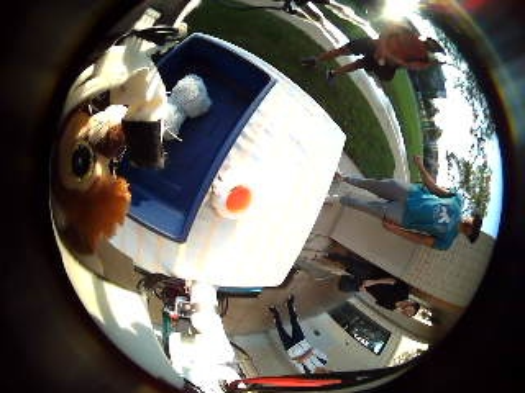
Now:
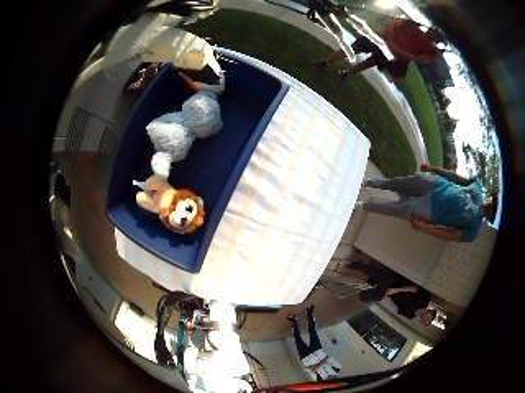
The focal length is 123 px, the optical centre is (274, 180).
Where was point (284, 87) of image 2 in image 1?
[272, 80]
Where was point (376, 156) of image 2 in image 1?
[354, 154]
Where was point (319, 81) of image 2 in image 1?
[306, 78]
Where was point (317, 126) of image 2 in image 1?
[298, 118]
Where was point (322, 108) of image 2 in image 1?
[303, 102]
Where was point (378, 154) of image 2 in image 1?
[356, 152]
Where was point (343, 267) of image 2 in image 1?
[320, 258]
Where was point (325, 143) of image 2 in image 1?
[304, 133]
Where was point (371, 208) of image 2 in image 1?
[347, 203]
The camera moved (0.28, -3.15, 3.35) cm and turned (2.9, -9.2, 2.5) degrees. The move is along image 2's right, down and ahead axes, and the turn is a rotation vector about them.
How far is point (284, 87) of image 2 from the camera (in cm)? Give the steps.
In image 1: (272, 80)
Lens distortion: too large to triangulate
Depth by eye ≈ 18.6 cm
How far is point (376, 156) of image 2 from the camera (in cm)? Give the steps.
In image 1: (354, 154)
Lens distortion: too large to triangulate
Depth by eye ≈ 148.2 cm
